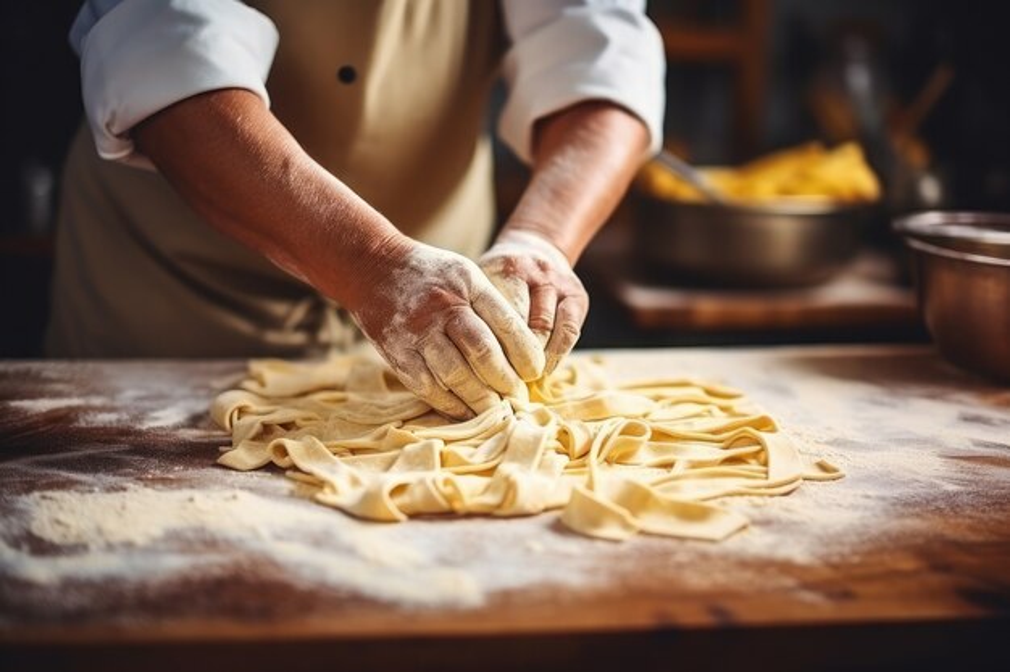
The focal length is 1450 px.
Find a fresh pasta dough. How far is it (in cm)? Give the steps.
Location: (517, 450)
Edge pixels: (217, 421), (841, 474)
Span in pixels = √((841 − 217)² + (474 − 421)²) = 626 px
Actual span ≈ 42.5 cm
Distance = focal length × actual span / span in pixels = 1450 × 42.5 / 626 = 98.4 cm
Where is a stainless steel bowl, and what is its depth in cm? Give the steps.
Location: (751, 240)
Edge pixels: (636, 239), (862, 240)
Span in pixels = √((862 − 636)² + (240 − 239)²) = 226 px
Actual span ≈ 23.7 cm
Distance = focal length × actual span / span in pixels = 1450 × 23.7 / 226 = 152.1 cm
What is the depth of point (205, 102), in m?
1.04
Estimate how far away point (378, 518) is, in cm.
90.1
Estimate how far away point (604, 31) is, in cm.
118.5
